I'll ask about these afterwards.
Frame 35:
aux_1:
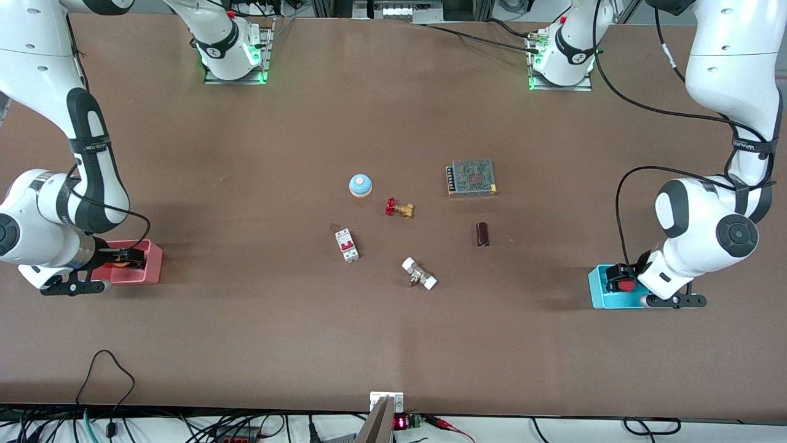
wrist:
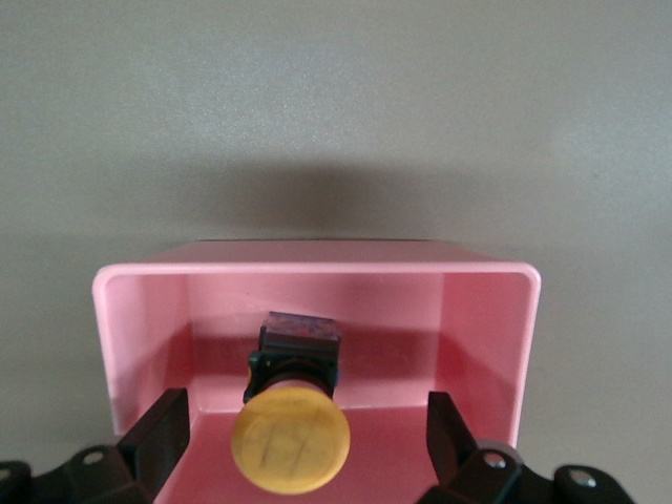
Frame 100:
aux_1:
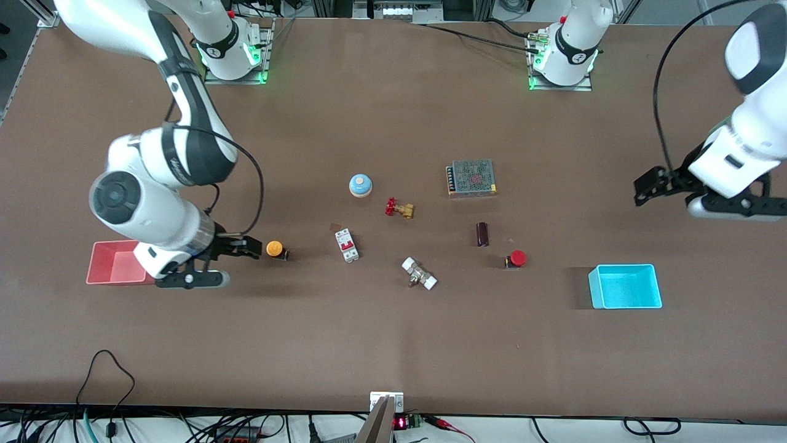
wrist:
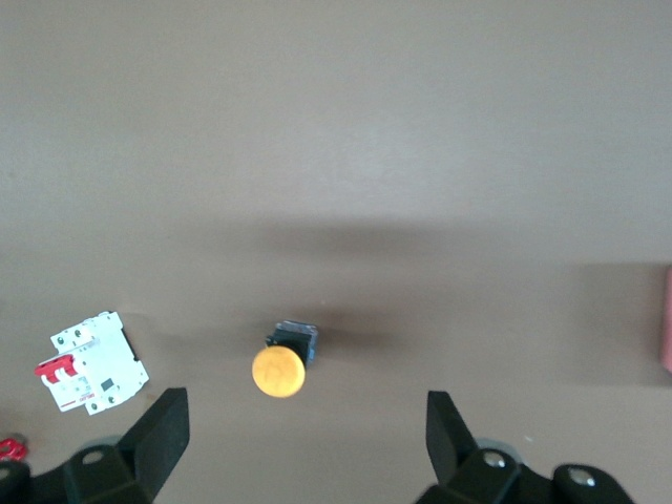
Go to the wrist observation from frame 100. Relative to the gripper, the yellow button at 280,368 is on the left.
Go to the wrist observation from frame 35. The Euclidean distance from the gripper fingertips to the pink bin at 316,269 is 0.06 meters.
